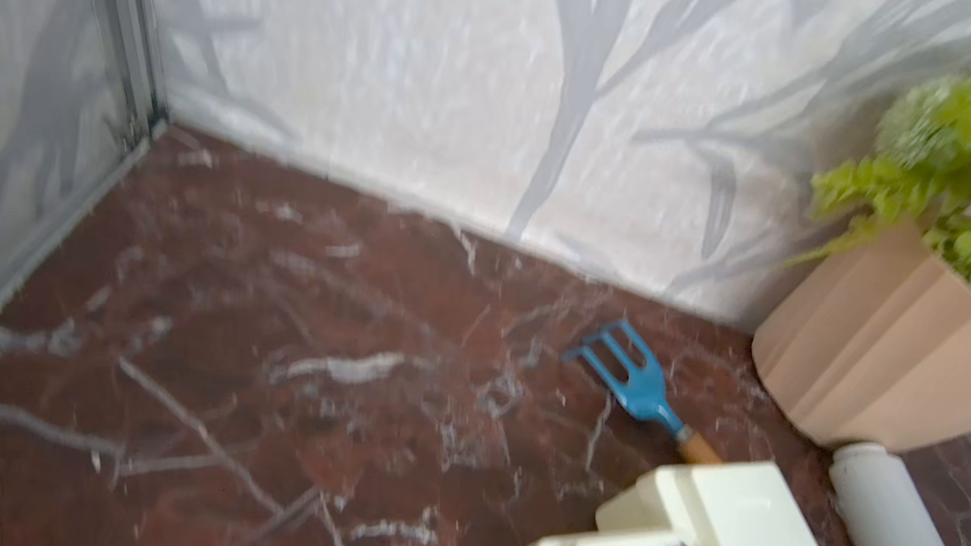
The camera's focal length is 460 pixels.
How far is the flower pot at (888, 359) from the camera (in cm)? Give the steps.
Actual size ≈ 17.2 cm
Edge pixels: (906, 226), (953, 436)
Apparent size = sqrt((953 - 906)^2 + (436 - 226)^2) = 215 px
Distance from the camera = focal length * actual size / apparent size = 460 * 17.2 / 215 = 36.8 cm
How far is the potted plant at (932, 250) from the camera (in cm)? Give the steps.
Actual size ≈ 27.9 cm
Edge pixels: (932, 81), (932, 442)
Apparent size = 442 - 81 = 361 px
Distance from the camera = focal length * actual size / apparent size = 460 * 27.9 / 361 = 35.6 cm
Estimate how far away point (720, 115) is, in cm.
41.2
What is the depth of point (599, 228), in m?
0.510
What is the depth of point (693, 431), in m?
0.424
